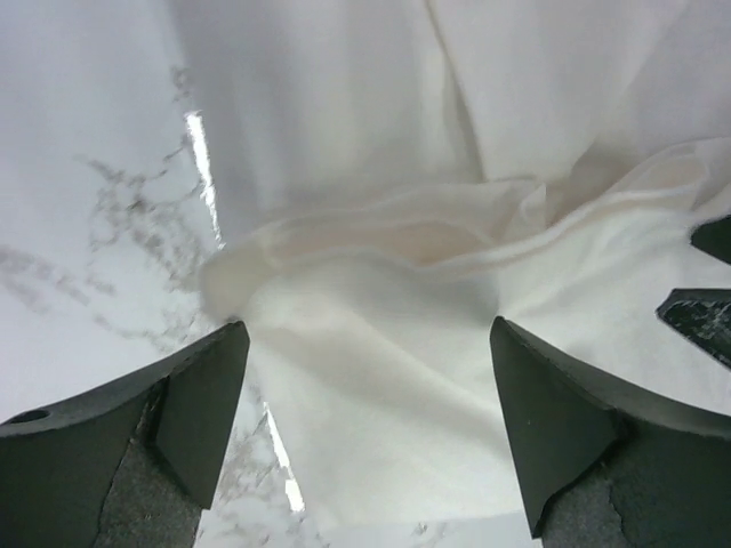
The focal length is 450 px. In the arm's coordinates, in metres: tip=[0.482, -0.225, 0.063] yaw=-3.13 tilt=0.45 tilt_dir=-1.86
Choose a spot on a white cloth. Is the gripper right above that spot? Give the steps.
White cloth: at (369, 296)
Going straight down, the gripper lands at: (359, 302)
Gap right in the picture ≈ 0.004 m
Gap up in the picture ≈ 0.003 m
Picture right, in the arm's axes = (cos(yaw), sin(yaw)) = (cos(-3.13), sin(-3.13)) = (-1.000, -0.012)
Picture up, in the arm's axes = (-sin(yaw), cos(yaw)) = (0.012, -1.000)
Move = gap right × picture right + gap up × picture up = 0.004 × (-1.000, -0.012) + 0.003 × (0.012, -1.000) = (-0.004, -0.003) m
New position = tip + move = (0.482, -0.225) + (-0.004, -0.003) = (0.478, -0.228) m
Distance to move = √((-0.004)² + (-0.003)²) = 0.005 m
Lined up (within 0.02 m)? 0.005 < 0.02, so yes
